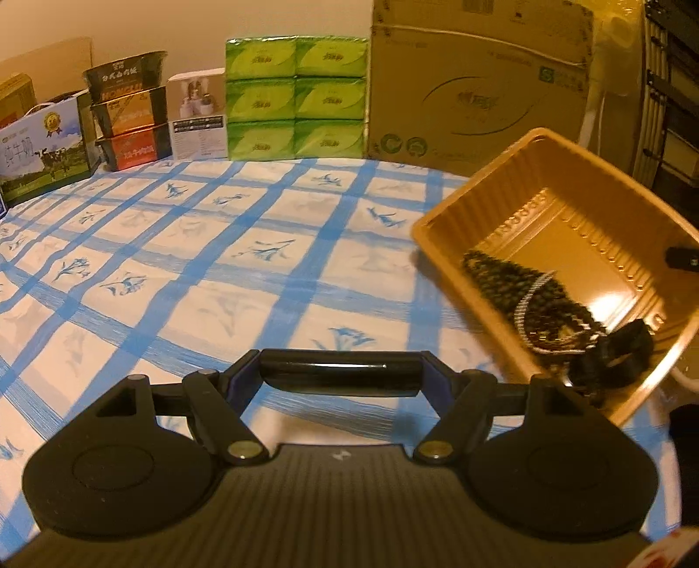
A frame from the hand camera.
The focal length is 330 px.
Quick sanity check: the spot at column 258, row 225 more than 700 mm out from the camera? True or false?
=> false
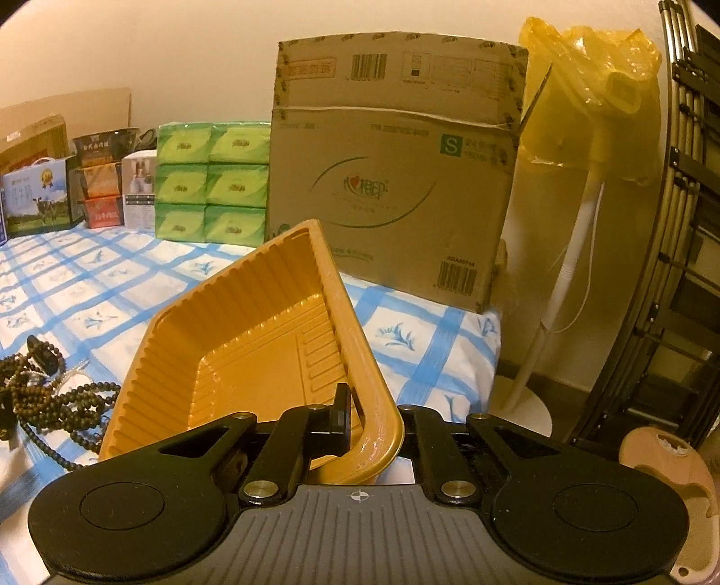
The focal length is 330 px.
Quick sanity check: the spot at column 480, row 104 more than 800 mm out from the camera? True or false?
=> false
